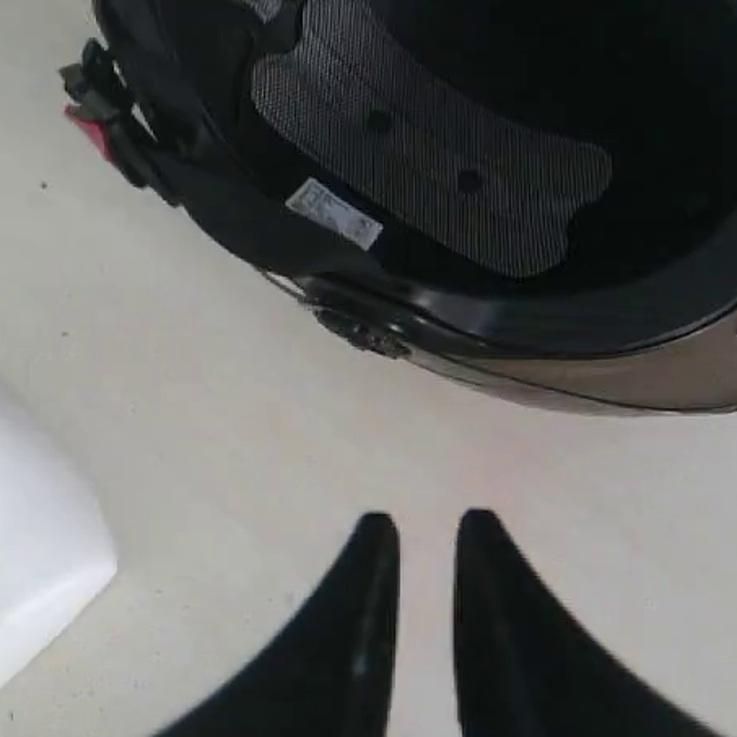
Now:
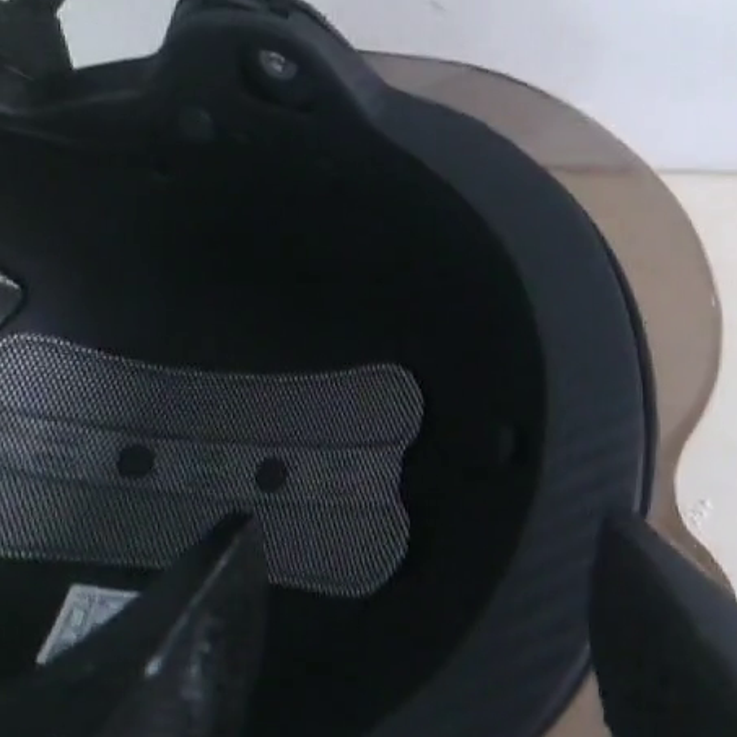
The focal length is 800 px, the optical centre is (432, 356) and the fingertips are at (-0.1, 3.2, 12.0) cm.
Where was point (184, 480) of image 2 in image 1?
[407, 153]
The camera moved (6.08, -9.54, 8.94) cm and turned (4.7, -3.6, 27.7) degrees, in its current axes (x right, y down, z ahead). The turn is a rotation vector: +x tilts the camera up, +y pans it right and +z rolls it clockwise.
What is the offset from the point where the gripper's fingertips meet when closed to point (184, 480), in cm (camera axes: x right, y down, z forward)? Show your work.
Same point in image 1: (407, 153)
Lens distortion: small
Without the rotation = (407, 153) rotated by (-4.7, 3.6, -27.7) degrees = (381, 242)
Disparity in y = 242 − 480 = -238 px
Pixels from centre = 242 − 356 = -114 px
Depth = (focal length × move down − pixels from centre × move ahead) ÷ disparity = (800 × (-9.54) − (-114) × 8.94) ÷ (-238) = (-7632 − (-1019.16)) ÷ (-238) = -6612.84 ÷ (-238) = 27.8 cm
Right of the camera = (x − centre x) × depth ÷ focal length = (184 − 432) × 27.8 ÷ 800 = -8.6 cm
Down from the camera = (y − centre y) × depth ÷ focal length = (480 − 356) × 27.8 ÷ 800 = 4.3 cm
From the fingertips = (right, down, depth) − fingertips = (-8.6, 4.3, 27.8) − (-0.1, 3.2, 12.0) = (-8.5, 1.1, 15.8) cm
Would the fingertips close on that exact spot? no
